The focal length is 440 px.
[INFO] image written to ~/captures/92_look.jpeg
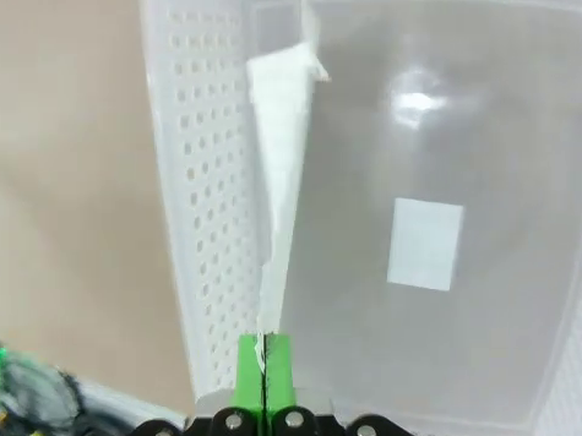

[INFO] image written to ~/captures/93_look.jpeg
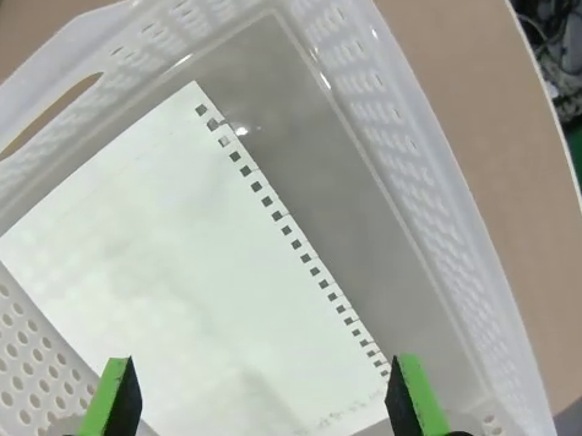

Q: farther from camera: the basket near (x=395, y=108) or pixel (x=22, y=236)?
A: pixel (x=22, y=236)
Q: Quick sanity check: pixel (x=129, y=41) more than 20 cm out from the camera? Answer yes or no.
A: no
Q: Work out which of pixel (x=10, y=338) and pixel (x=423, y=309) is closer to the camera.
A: pixel (x=10, y=338)
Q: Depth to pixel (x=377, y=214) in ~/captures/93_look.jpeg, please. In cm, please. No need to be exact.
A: 21 cm
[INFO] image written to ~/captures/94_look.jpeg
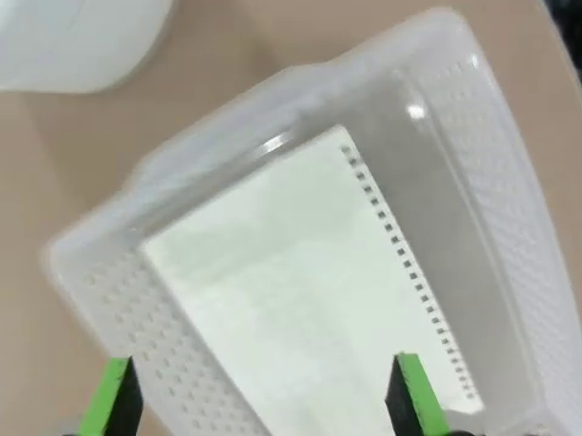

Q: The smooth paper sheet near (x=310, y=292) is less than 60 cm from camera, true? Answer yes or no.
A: yes
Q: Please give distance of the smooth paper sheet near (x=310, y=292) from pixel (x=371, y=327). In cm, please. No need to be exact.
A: 5 cm
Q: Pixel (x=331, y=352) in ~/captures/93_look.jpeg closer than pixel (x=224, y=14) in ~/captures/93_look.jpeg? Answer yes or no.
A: no
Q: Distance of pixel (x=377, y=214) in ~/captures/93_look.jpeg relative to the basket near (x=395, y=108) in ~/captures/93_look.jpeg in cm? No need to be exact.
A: 8 cm
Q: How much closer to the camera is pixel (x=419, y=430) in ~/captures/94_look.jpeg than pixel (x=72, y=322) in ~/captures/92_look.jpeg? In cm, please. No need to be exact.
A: 27 cm
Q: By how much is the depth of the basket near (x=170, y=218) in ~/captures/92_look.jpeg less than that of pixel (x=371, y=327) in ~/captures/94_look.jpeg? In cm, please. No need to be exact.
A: 7 cm
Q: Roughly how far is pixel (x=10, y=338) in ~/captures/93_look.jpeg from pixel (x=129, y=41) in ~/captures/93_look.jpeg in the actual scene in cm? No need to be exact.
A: 16 cm
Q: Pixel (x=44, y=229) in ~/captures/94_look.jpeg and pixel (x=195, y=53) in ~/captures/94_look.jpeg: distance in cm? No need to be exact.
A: 15 cm
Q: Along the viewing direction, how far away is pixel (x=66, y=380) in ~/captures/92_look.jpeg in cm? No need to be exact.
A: 65 cm
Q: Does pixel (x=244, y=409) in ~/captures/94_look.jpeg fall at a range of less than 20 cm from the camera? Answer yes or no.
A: no
